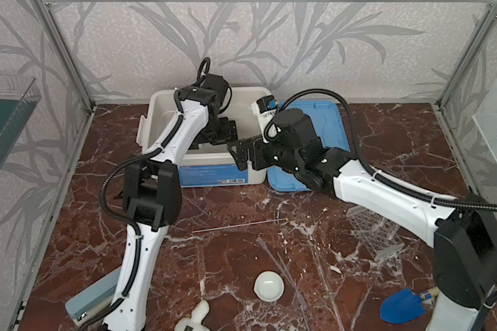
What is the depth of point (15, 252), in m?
0.91
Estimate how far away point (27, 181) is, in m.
0.96
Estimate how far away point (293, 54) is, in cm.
114.9
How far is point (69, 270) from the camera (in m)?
0.88
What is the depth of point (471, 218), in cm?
52.0
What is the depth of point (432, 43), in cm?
111.7
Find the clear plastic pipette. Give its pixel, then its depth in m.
(259, 240), 0.931 m
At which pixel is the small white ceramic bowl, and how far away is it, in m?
(269, 287), 0.847 m
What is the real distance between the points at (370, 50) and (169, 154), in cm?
74.9
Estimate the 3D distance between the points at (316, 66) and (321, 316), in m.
0.72
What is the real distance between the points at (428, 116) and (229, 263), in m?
0.80
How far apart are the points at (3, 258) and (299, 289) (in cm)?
68.7
